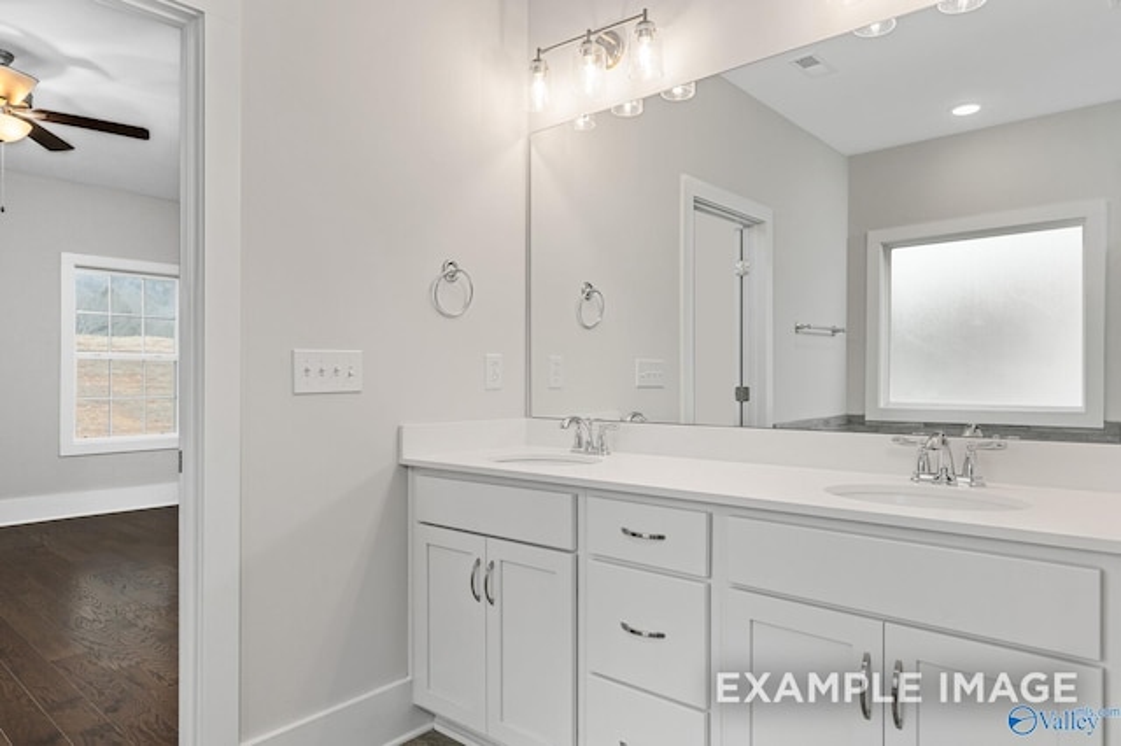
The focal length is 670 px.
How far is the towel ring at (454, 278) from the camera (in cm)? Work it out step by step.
Edges: (451, 259), (451, 319)
Physical size: about 20.3 cm
Apparent size = 319 - 259 = 60 px
Distance = focal length * physical size / apparent size = 670 * 20.3 / 60 = 226.7 cm
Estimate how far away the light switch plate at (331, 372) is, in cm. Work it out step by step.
Edges: (292, 372), (362, 372)
Physical size: about 20.0 cm
Apparent size = 362 - 292 = 70 px
Distance = focal length * physical size / apparent size = 670 * 20.0 / 70 = 191.4 cm
